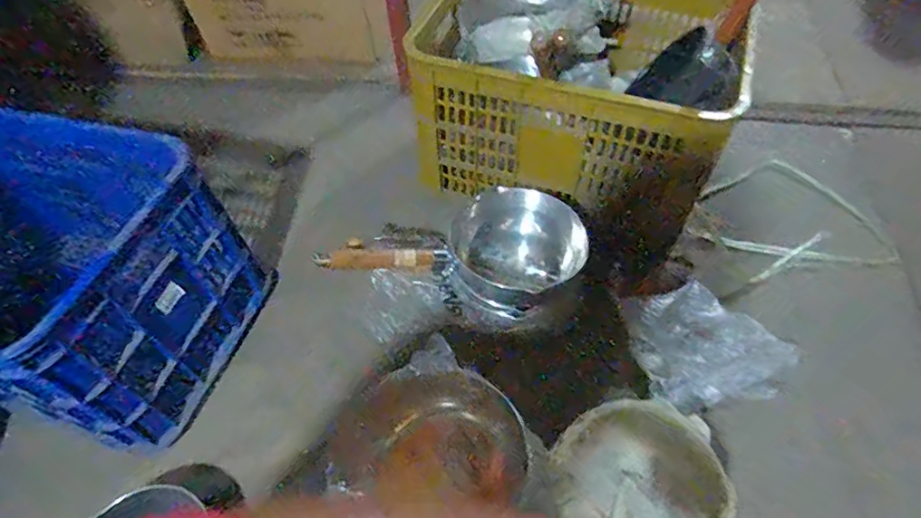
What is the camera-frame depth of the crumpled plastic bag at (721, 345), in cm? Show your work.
Edge pixels: (630, 346), (797, 346)
True size across the line of sight ≈ 25.9 cm
Apparent size = 797 − 630 = 167 px
Focal length ≈ 550 px
Depth = focal length × true size / apparent size = 550 × 25.9 / 167 = 85.3 cm
